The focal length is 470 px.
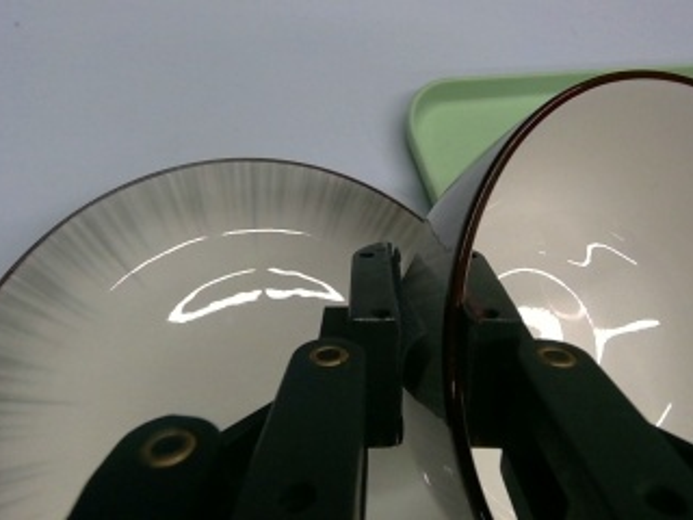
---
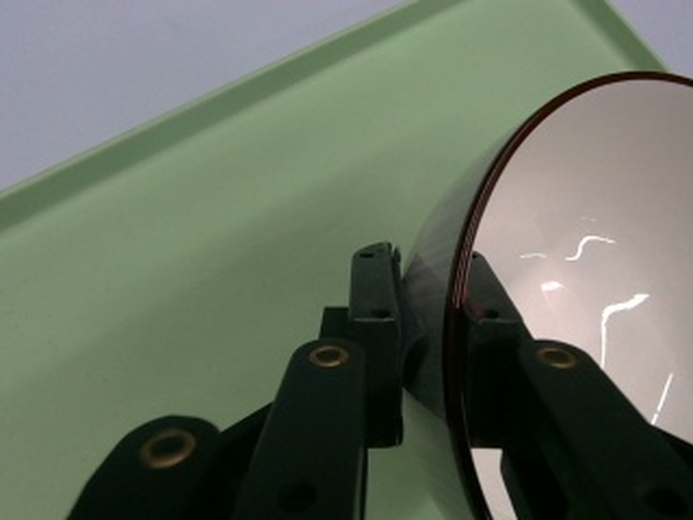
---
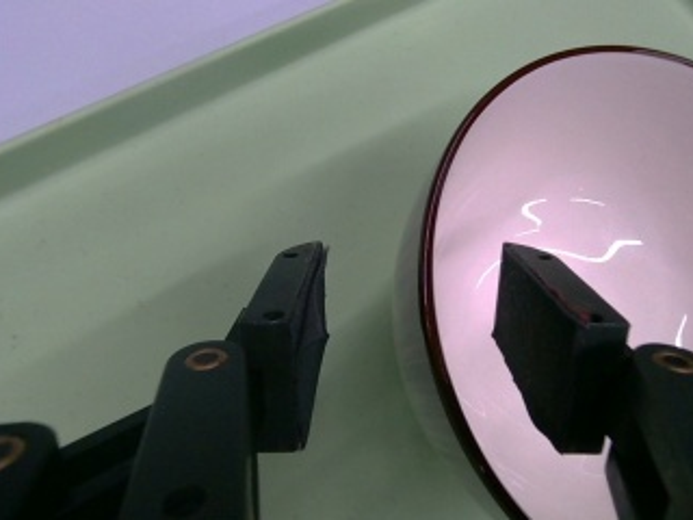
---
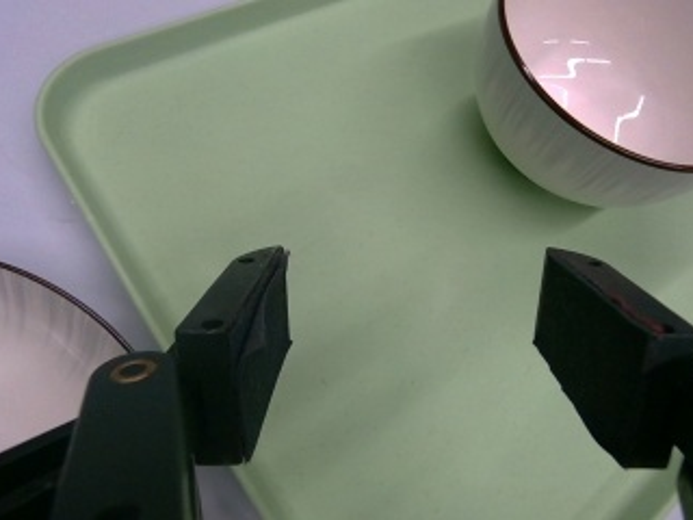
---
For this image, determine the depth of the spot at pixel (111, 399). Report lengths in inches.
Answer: 2.5
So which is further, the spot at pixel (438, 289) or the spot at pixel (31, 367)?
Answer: spot at pixel (438, 289)
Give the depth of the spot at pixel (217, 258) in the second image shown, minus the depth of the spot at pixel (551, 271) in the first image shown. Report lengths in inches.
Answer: 1.8
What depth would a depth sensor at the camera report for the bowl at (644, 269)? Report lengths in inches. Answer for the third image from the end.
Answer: 7.4
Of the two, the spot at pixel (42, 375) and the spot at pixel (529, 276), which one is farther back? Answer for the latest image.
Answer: spot at pixel (529, 276)
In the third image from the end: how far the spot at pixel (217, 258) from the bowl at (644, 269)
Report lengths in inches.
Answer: 7.5
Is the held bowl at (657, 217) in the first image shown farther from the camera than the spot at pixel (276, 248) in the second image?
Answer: No
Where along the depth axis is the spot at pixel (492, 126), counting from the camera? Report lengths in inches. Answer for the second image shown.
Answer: 11.0
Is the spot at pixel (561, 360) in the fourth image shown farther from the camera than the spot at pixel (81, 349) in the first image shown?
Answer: No
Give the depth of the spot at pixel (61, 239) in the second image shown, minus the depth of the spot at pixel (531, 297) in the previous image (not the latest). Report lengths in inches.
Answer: 4.5
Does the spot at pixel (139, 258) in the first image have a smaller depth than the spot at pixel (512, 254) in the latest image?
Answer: Yes
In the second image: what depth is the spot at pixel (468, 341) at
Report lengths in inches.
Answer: 3.3
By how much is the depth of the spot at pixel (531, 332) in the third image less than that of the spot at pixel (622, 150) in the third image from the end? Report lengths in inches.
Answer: 2.8
